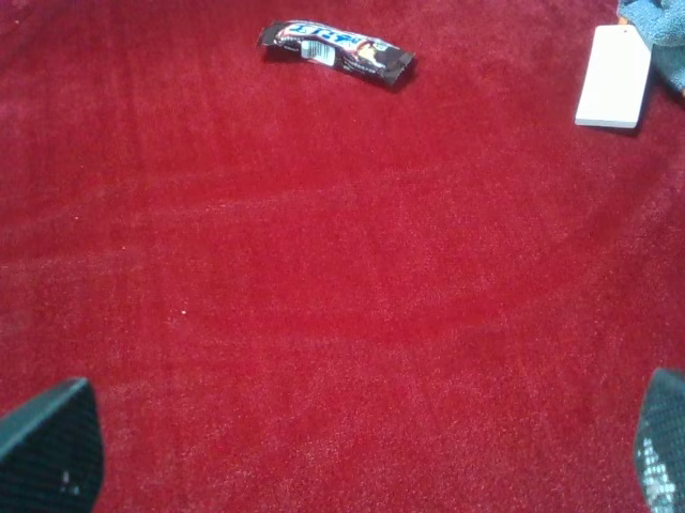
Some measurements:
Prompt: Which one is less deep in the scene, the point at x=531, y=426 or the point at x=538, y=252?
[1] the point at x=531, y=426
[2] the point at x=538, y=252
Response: [1]

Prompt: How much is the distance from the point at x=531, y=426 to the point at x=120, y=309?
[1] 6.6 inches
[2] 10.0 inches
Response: [2]

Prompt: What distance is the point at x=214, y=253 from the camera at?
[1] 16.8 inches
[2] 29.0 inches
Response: [1]

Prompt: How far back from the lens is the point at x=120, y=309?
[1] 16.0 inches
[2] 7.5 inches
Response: [1]

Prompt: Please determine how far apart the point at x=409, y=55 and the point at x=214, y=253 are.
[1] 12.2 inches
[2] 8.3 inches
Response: [2]

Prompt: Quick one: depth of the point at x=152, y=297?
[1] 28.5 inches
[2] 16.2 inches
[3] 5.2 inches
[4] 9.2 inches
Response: [2]

